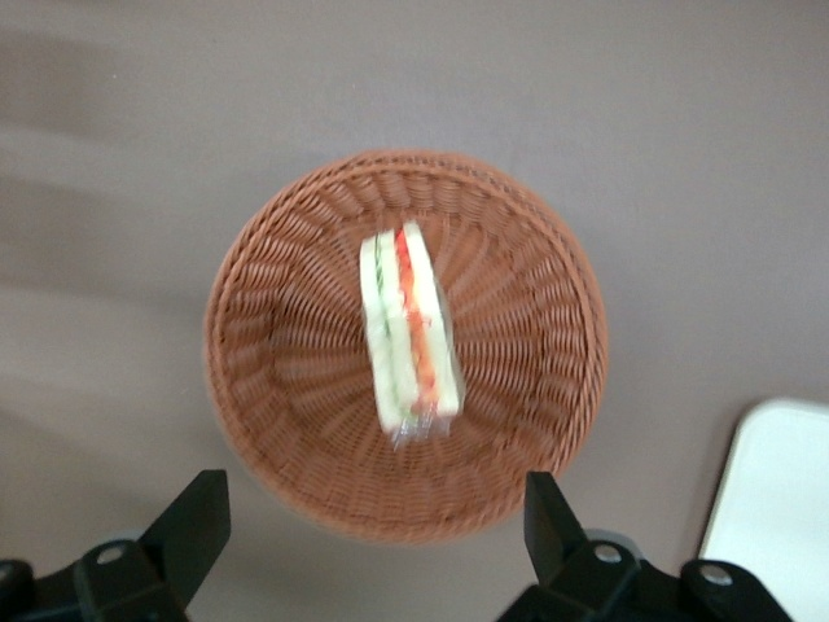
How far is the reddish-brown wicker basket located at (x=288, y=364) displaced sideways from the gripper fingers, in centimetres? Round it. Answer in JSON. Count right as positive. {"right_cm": -9}
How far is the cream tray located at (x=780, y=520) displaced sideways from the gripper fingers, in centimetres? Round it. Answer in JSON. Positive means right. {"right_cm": 33}
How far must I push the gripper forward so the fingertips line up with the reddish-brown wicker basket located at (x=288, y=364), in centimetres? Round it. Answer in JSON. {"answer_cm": 24}
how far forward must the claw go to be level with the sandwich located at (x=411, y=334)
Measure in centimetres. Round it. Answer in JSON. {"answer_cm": 15}
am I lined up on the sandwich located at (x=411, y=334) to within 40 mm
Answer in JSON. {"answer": true}
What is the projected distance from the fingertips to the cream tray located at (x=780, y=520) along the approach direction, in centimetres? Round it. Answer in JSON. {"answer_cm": 25}
